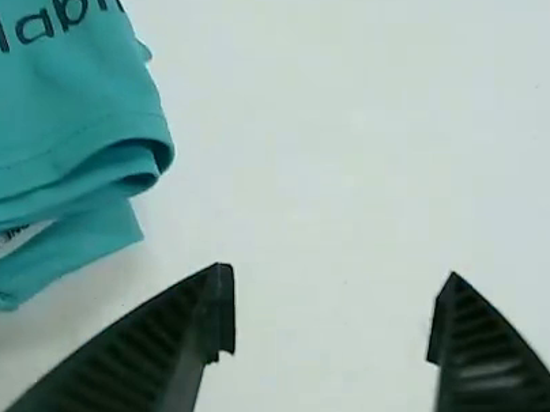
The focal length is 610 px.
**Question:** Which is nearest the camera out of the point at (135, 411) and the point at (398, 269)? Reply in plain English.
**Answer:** The point at (135, 411), I think.

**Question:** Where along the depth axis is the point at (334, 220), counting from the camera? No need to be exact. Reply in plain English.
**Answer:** Around 24 centimeters.

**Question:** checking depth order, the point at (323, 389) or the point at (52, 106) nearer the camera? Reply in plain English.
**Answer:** The nearer one is the point at (52, 106).

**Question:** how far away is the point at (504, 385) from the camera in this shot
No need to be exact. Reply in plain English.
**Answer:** The camera is 9 centimeters from the point at (504, 385).

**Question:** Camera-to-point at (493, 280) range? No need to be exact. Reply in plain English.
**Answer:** Looks like 26 centimeters.

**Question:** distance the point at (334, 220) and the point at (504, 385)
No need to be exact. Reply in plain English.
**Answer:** 15 centimeters or so.

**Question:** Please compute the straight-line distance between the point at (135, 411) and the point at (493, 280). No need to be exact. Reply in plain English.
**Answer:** Close to 20 centimeters.

